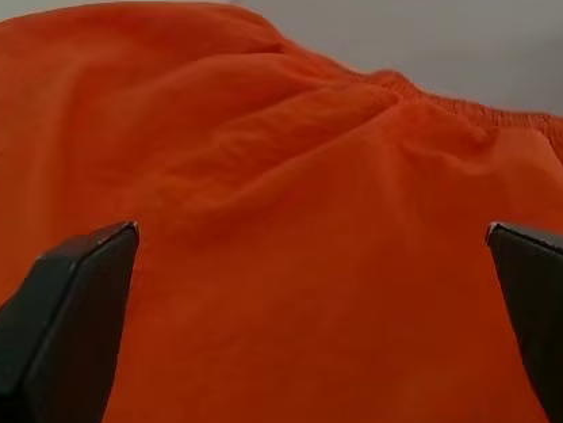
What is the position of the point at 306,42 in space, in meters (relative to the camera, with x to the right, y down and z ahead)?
(0.019, -0.128, 0.408)

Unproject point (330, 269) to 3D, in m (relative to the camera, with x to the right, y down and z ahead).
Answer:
(0.018, 0.021, 0.199)

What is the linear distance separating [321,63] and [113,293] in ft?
0.881

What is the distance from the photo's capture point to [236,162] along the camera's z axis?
24.8 cm

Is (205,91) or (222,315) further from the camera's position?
(205,91)

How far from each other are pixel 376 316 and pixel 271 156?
0.098m

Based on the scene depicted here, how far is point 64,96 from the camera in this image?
0.280 meters

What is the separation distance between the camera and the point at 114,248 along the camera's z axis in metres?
0.088

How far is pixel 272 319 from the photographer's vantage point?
0.605 feet

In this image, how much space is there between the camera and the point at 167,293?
7.55 inches

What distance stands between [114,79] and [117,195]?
0.093 metres

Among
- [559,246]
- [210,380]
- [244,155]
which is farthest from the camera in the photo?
[244,155]

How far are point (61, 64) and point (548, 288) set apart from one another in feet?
0.953

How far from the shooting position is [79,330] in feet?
0.233

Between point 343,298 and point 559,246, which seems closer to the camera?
point 559,246

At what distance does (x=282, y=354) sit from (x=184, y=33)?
0.727 ft

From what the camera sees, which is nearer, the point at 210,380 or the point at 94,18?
the point at 210,380

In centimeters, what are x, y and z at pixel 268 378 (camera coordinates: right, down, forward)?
(-0.4, 5.3, 16.9)

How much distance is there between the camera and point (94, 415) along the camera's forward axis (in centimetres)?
7.6

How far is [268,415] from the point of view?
160mm

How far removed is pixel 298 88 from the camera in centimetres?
29.5

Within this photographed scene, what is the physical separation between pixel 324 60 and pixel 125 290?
268 mm

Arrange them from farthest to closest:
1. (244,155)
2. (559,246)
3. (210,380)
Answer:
(244,155)
(210,380)
(559,246)
